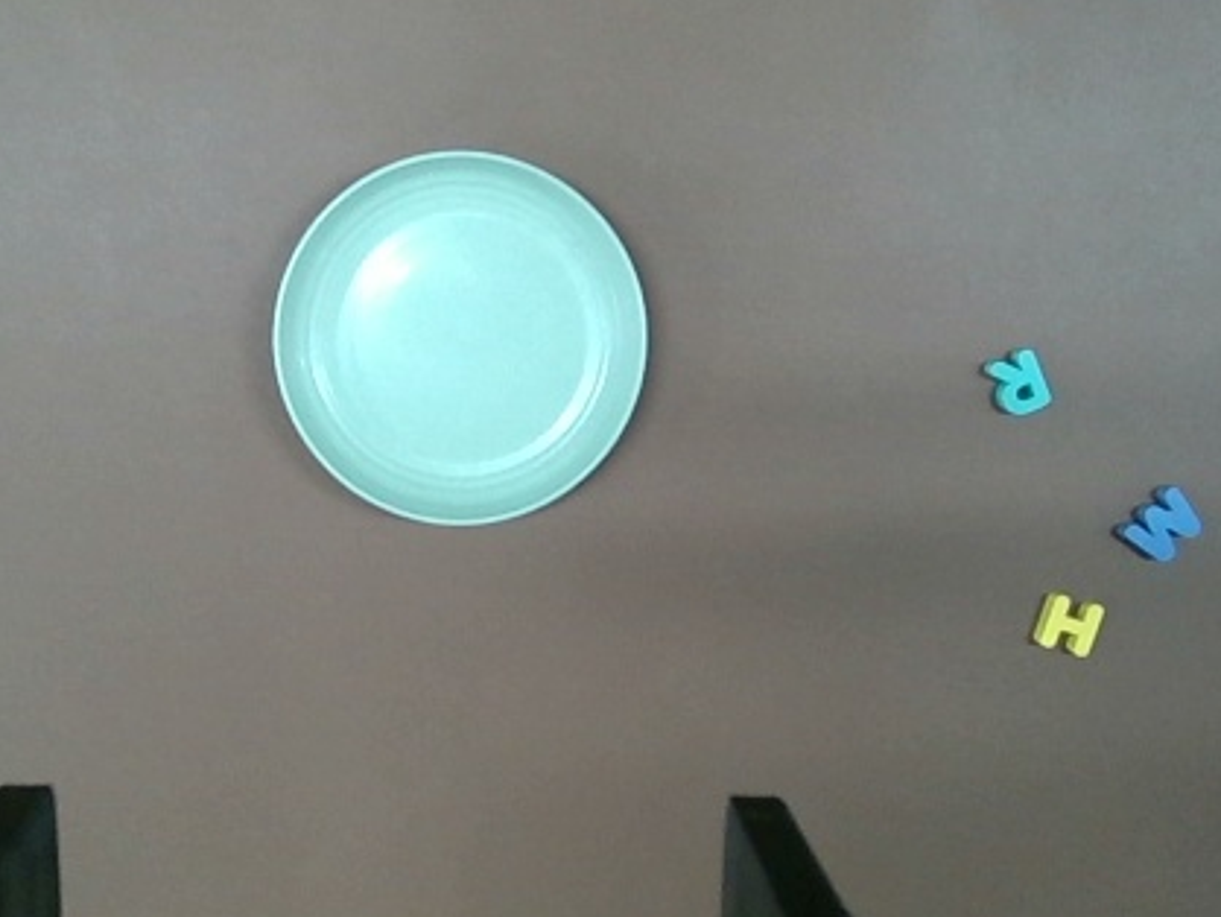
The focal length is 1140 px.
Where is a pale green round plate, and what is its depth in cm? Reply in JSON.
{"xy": [460, 340], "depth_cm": 62.4}
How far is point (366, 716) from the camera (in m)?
0.66
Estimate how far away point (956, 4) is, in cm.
60.5
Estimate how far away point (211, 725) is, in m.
0.66
